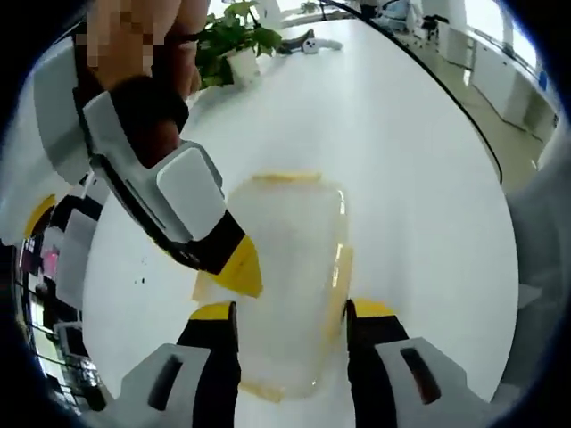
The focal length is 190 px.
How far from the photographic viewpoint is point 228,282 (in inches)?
3.20

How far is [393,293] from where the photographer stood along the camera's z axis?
0.506ft

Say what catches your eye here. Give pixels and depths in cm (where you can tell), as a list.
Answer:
- potted plant (234, 40)
- clear plastic container (294, 259)
- white table (410, 178): 19.8 cm
- black cable (456, 103)

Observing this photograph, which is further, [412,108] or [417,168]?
[412,108]

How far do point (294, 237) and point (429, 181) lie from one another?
18.3 cm

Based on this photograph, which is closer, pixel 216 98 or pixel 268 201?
pixel 268 201

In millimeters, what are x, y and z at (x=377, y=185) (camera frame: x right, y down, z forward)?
(105, -35, 209)

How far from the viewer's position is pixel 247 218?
0.796 feet

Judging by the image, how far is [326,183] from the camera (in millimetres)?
230

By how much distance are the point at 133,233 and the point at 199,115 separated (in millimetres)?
375

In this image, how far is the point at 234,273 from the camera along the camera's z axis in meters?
0.08

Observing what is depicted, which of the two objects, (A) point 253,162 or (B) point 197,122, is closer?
(A) point 253,162

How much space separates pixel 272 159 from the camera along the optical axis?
0.28 m

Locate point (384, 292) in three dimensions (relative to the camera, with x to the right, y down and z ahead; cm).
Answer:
(9.3, 7.6, 15.8)

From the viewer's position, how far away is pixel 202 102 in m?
0.51

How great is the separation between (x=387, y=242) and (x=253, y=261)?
149 millimetres

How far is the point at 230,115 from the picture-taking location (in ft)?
1.28

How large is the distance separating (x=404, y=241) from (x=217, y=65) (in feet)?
1.81
